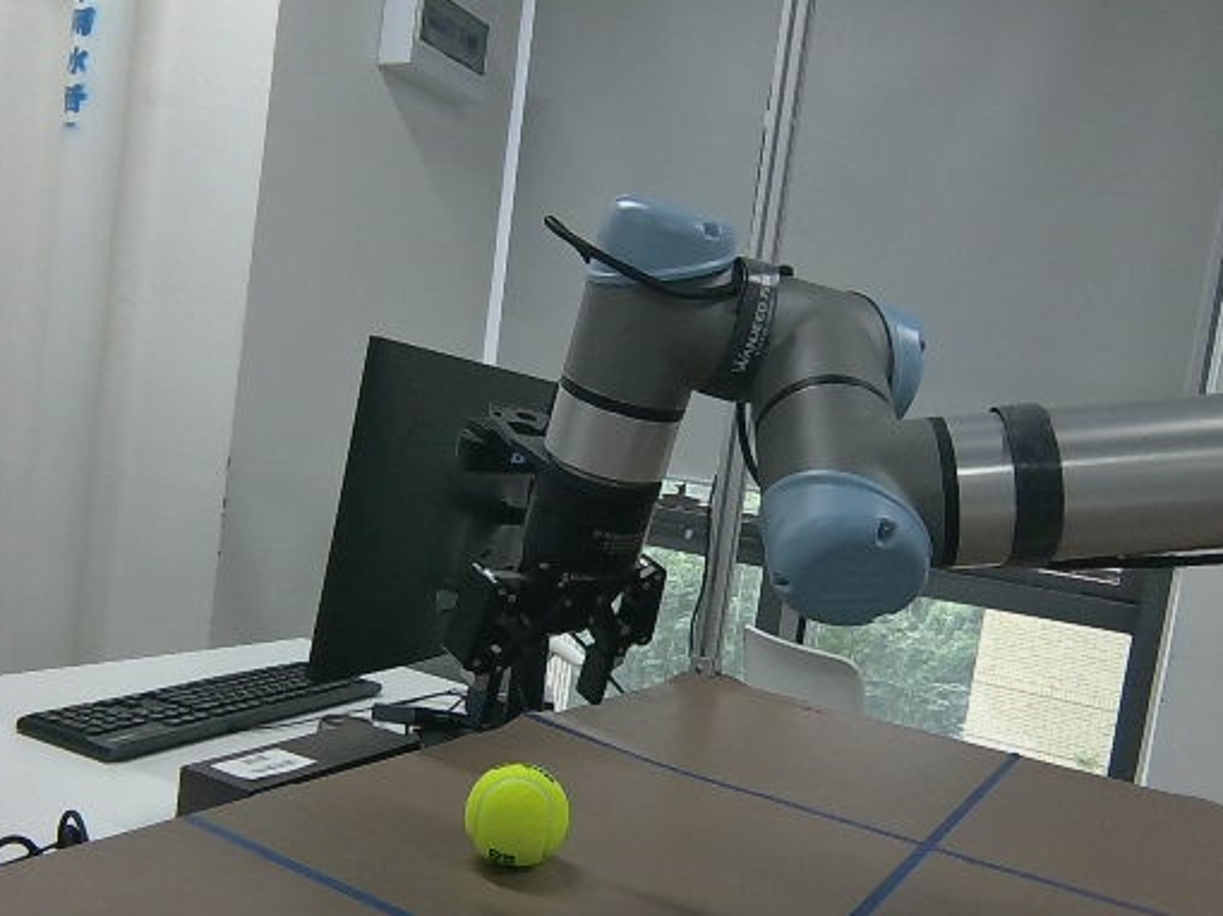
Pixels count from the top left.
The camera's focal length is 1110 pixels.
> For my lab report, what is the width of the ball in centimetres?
~6.7 cm
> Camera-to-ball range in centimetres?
~71.8 cm
